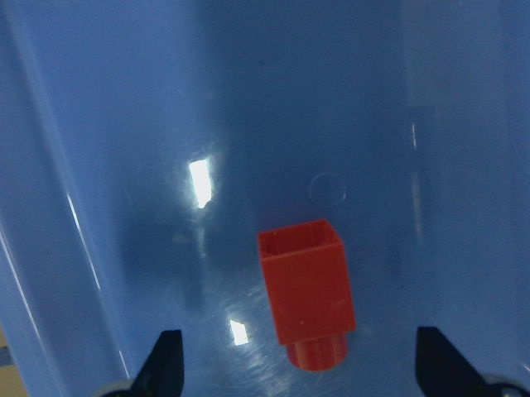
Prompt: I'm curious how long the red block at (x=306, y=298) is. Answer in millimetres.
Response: approximately 61 millimetres

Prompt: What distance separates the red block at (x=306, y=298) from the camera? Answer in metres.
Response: approximately 0.149 metres

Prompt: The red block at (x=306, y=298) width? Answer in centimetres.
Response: approximately 3.2 centimetres

